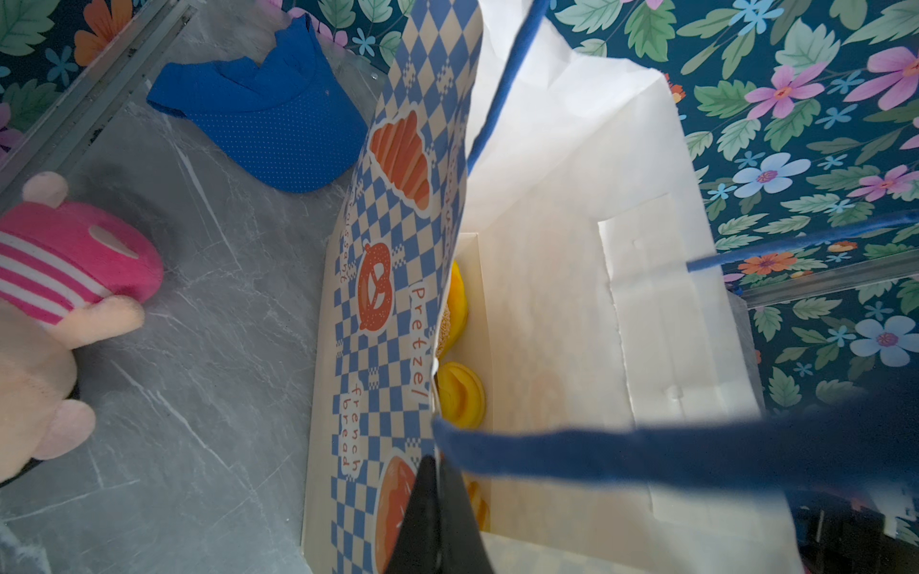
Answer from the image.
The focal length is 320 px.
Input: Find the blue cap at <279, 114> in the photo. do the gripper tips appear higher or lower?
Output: lower
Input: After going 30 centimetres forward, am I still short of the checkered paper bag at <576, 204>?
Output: no
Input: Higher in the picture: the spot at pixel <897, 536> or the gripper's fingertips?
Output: the gripper's fingertips
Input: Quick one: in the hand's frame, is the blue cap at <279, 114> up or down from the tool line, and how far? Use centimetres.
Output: up 9.0
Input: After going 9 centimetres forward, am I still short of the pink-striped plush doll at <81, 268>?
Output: yes
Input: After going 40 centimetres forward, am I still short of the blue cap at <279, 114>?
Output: no
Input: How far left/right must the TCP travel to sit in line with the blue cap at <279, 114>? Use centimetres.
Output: left 16.9
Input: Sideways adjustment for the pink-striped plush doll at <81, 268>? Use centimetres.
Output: left 23.9
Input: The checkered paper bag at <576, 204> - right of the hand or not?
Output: yes
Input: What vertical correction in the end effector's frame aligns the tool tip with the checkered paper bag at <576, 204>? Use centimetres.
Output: up 3.8
